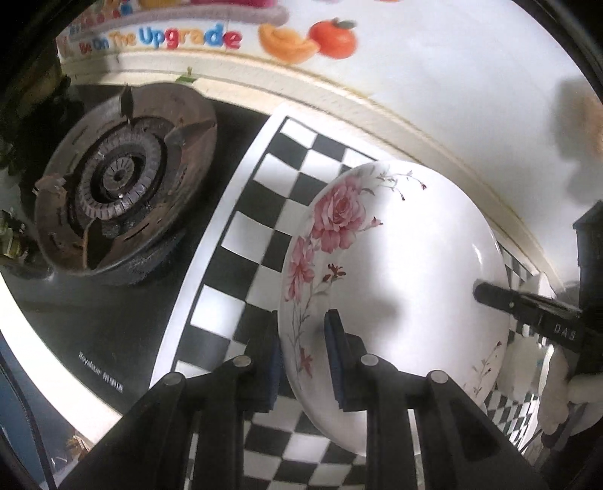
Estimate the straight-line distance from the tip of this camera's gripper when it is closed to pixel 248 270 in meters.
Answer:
0.107

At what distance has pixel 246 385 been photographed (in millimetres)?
69

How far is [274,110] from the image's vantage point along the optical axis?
0.931 ft

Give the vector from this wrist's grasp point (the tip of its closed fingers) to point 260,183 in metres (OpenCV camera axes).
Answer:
(-0.045, -0.113, 0.111)

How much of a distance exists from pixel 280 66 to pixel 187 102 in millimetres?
163

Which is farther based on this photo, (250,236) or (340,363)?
(250,236)

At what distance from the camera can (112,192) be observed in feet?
0.610

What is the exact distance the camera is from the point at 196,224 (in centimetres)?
21.4

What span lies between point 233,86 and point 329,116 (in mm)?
169

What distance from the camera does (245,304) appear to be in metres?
0.214

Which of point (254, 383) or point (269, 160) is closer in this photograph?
point (254, 383)

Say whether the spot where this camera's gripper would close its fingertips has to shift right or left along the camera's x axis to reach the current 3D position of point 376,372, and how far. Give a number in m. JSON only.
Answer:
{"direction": "right", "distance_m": 0.026}

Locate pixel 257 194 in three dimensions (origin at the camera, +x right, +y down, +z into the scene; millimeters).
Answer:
(-47, -65, 238)

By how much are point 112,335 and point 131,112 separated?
0.276m

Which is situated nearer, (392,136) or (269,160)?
(269,160)

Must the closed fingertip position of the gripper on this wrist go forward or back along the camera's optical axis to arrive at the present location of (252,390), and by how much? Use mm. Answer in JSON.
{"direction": "back", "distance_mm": 63}

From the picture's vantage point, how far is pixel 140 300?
0.191 m

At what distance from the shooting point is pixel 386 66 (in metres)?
0.226

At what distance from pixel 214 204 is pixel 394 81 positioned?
11.91 inches

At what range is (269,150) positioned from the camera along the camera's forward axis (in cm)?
25.3

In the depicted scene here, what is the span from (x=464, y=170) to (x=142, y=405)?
48.7 cm

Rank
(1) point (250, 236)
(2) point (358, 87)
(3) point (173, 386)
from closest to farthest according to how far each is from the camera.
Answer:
(3) point (173, 386)
(1) point (250, 236)
(2) point (358, 87)

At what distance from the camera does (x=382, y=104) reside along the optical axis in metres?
0.294

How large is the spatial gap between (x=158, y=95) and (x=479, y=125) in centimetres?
46.4

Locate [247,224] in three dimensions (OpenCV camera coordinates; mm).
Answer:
(-56, -31, 229)

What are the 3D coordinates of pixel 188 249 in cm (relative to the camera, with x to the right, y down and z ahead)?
(-11.2, -0.6, 20.9)

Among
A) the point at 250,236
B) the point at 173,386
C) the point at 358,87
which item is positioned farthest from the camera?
the point at 358,87
